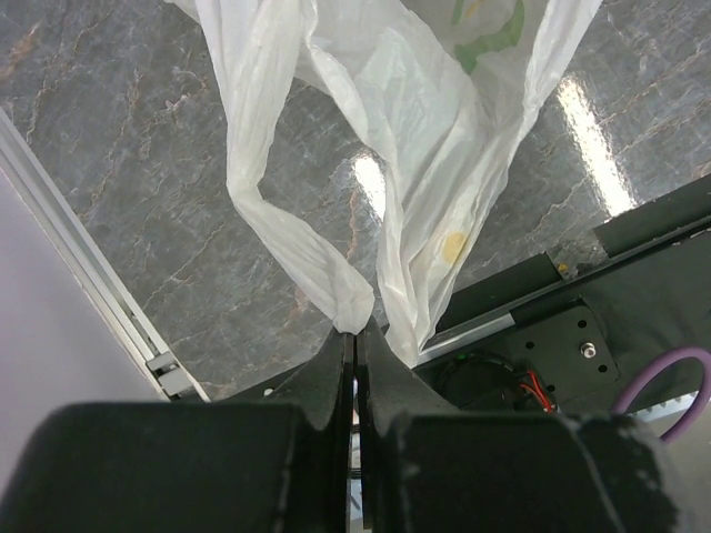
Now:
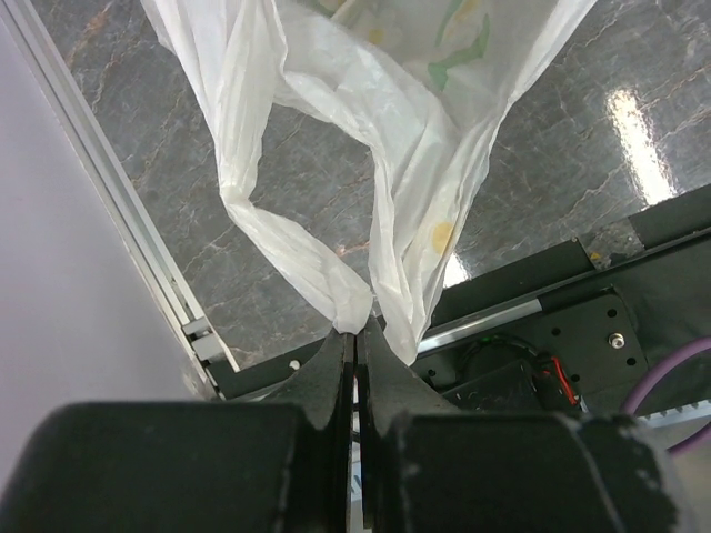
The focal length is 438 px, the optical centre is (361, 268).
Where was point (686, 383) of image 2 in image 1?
[654, 385]
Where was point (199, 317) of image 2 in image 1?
[164, 351]
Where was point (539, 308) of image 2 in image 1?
[512, 322]
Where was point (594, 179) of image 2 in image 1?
[559, 193]
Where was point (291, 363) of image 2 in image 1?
[265, 392]
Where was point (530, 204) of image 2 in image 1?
[497, 221]
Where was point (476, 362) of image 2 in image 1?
[454, 383]
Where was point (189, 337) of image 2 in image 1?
[155, 372]
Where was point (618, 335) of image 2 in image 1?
[589, 345]
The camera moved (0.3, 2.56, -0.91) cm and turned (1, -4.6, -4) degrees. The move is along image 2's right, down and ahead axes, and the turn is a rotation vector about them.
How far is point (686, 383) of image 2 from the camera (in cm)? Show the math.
Match in image 1: (654, 385)
Lens distortion: small
Without the rotation = (654, 385) rotated by (-1, 4.6, 4) degrees = (700, 423)
Shift in y = 423 - 383 = 40 px
Pixels from centre = 423 - 268 = 155 px
Depth = (focal length · move down - pixels from centre · move ahead) / shift = (438 · 2.56 - 155 · (-0.91)) / 40 = (1121.28 - (-141.05)) / 40 = 1262.33 / 40 = 31.6 cm
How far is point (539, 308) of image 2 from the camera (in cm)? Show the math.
Match in image 1: (512, 322)
Lens distortion: small
Without the rotation = (512, 322) rotated by (-1, 4.6, 4) degrees = (548, 344)
Shift in y = 344 - 308 = 36 px
Pixels from centre = 344 - 268 = 76 px
Depth = (focal length · move down - pixels from centre · move ahead) / shift = (438 · 2.56 - 76 · (-0.91)) / 36 = (1121.28 - (-69.16)) / 36 = 1190.44 / 36 = 33.1 cm
